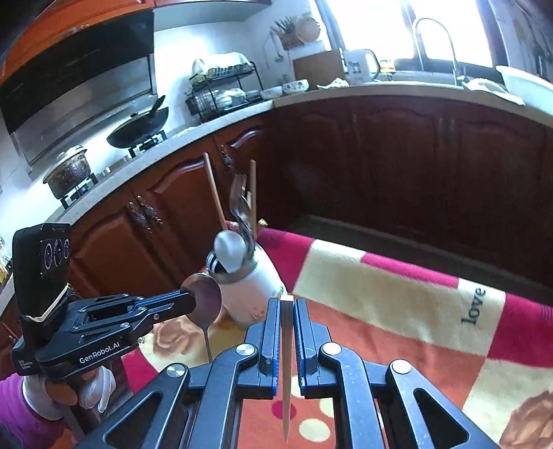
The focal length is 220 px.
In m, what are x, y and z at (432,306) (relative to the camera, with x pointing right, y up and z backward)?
(0.215, -0.106, -0.238)

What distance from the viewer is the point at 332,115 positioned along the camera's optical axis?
887 mm

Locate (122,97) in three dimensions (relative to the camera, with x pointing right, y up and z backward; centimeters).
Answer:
(-84.1, 73.0, -87.7)

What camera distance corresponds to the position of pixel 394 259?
0.960 m

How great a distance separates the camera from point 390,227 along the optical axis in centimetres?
102.4

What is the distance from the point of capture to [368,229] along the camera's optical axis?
1.145 meters

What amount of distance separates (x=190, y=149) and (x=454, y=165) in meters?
1.015

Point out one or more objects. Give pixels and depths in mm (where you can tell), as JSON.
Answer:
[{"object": "wok", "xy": [140, 129], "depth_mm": 772}, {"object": "wooden chopstick", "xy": [287, 361]}, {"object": "dish rack", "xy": [225, 85], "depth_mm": 1374}, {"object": "pot", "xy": [69, 170]}]

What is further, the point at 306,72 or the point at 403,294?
the point at 306,72

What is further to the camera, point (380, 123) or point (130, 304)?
point (380, 123)

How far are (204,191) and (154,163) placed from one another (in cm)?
25.5

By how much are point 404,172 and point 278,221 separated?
2.398ft

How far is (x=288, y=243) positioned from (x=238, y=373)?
0.359 meters

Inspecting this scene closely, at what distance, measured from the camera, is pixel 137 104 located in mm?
988

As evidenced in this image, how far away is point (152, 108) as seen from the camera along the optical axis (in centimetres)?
68.6

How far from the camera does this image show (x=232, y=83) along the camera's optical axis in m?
1.418

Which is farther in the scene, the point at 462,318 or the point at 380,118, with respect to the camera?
the point at 380,118

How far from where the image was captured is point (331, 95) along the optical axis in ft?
2.674
